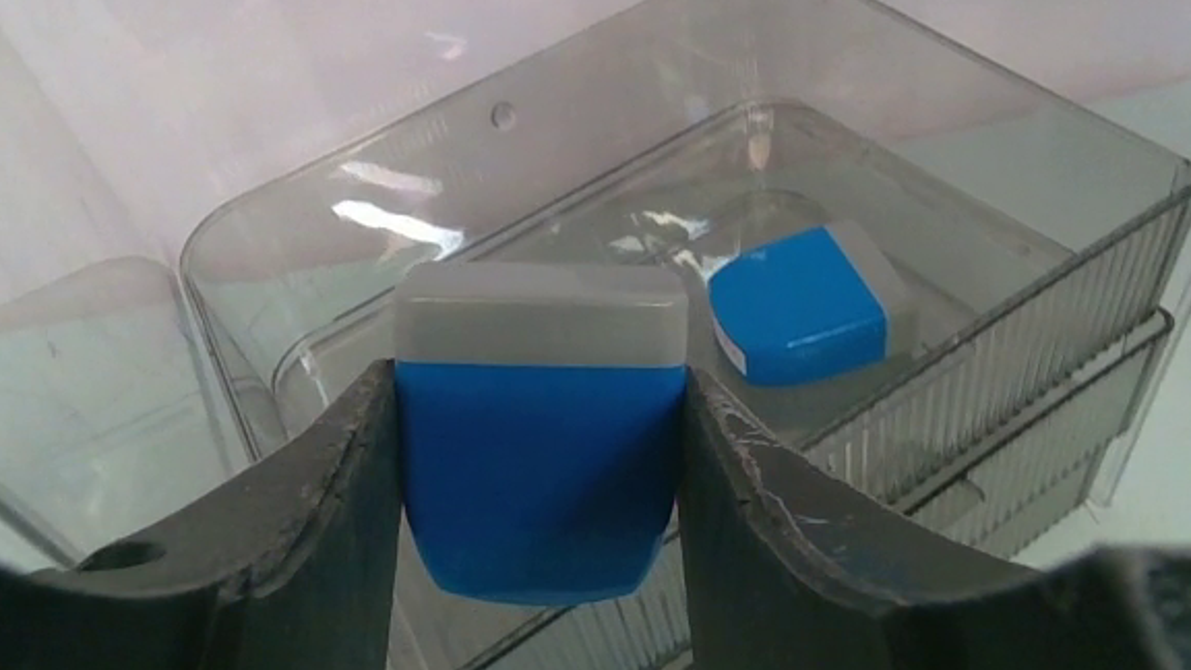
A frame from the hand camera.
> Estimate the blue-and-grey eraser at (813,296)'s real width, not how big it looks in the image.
about 5.5 cm
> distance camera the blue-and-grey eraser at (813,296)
about 25.8 cm
